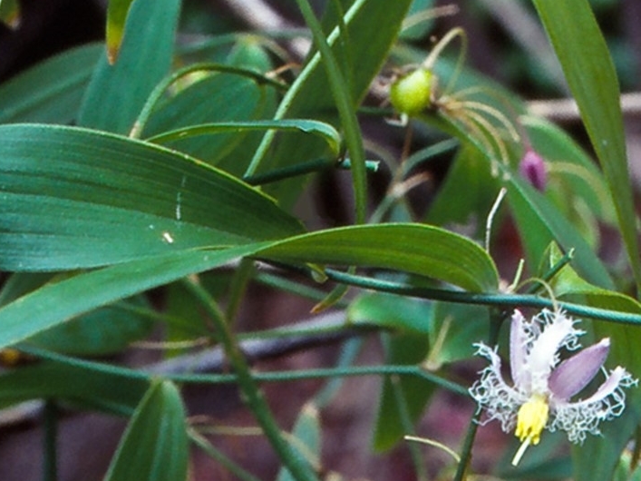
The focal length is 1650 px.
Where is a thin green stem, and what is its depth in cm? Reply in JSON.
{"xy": [257, 375], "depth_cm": 26.1}
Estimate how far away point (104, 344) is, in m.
0.28
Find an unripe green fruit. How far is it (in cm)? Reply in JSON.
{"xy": [412, 92], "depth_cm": 22.7}
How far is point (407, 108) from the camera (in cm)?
22.7
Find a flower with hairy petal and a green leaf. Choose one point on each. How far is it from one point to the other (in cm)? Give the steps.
Flower with hairy petal: pixel (549, 381), depth ≈ 19.5 cm
Green leaf: pixel (394, 252), depth ≈ 18.2 cm
Gap in the image plane ≈ 2.4 cm
Depth gap = 19.5 − 18.2 = 1.3 cm
Distance = √(gap in the image plane² + depth gap²) = √(2.4² + 1.3²) = 2.7 cm
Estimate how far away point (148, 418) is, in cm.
24.4
